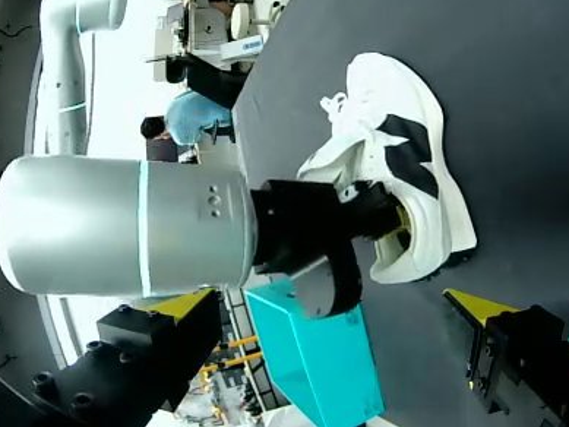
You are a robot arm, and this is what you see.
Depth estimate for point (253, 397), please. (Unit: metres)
2.798
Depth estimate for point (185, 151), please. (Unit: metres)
3.019
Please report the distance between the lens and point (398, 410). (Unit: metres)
0.499
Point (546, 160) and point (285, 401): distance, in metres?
3.798
